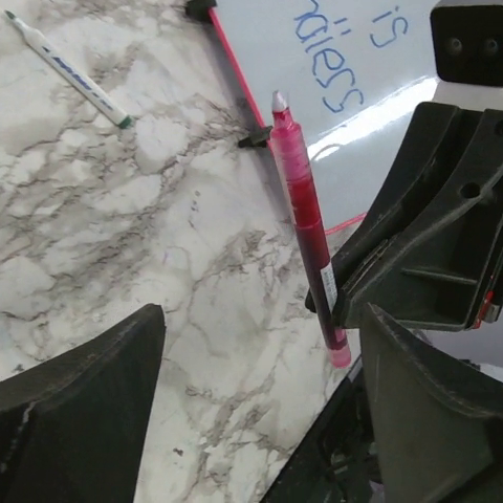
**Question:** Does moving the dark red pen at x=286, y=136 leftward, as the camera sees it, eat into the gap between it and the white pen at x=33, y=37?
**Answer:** yes

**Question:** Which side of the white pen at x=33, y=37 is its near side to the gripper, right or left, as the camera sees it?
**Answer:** right

